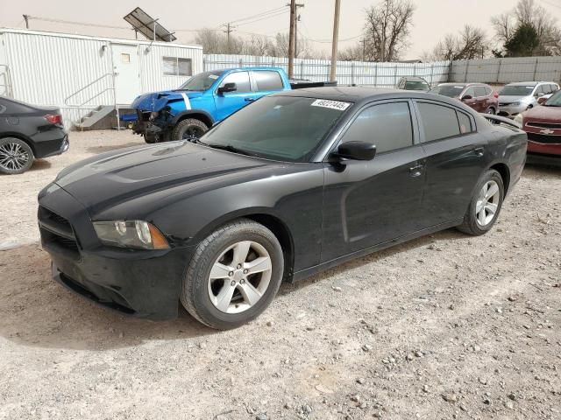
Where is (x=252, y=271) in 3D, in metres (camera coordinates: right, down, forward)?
(-0.18, 0.41, 3.09)

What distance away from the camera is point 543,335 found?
10.4 feet

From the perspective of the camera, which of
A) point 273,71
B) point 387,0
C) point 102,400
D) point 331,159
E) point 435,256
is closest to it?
point 102,400

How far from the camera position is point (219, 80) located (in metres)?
10.1

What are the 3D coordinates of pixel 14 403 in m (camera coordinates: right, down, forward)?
(-1.36, 0.99, 2.38)

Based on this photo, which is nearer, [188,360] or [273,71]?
[188,360]

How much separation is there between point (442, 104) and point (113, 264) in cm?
333

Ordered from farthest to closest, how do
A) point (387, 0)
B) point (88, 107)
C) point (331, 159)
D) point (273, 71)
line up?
point (387, 0), point (88, 107), point (273, 71), point (331, 159)

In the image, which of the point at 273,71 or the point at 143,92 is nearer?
the point at 273,71

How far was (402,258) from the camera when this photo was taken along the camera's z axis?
4418mm

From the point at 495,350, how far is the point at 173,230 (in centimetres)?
215

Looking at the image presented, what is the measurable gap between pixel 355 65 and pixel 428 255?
2592cm

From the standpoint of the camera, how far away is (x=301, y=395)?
2.52 m

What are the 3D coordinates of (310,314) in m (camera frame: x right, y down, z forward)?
(0.22, 0.75, 3.37)

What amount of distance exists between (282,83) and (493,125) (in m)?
6.23

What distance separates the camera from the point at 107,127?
15508 millimetres

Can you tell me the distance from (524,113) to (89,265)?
904 cm

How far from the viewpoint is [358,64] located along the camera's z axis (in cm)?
2856

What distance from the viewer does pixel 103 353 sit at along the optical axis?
2.84 metres

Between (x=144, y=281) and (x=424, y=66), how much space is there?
34.7 metres

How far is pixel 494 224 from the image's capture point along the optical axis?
5379 millimetres

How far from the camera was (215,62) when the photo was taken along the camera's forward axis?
22.1 meters
